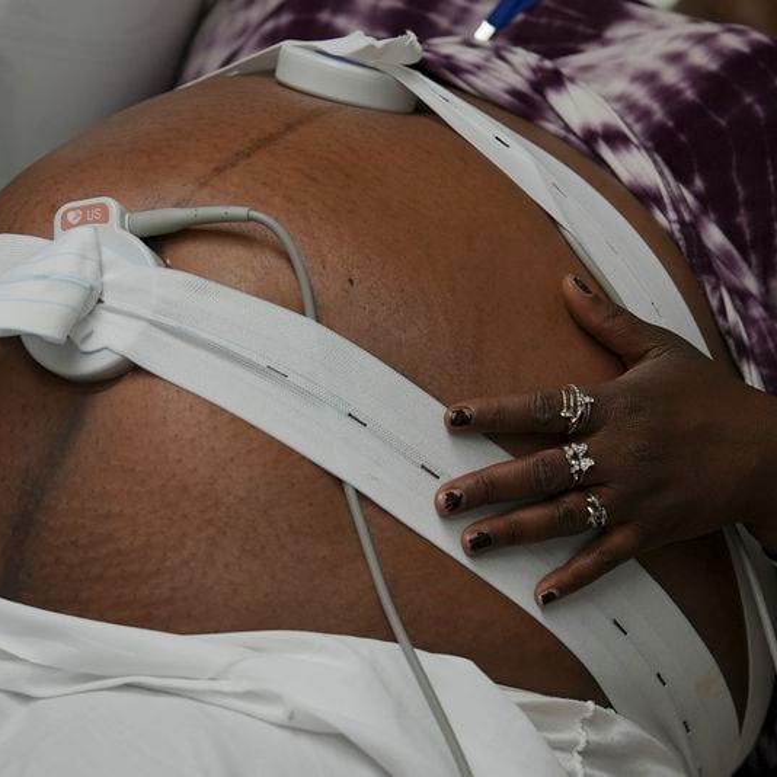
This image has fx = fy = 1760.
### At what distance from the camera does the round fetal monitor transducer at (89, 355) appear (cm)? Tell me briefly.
From the lens, the round fetal monitor transducer at (89, 355) is about 69.1 cm away.

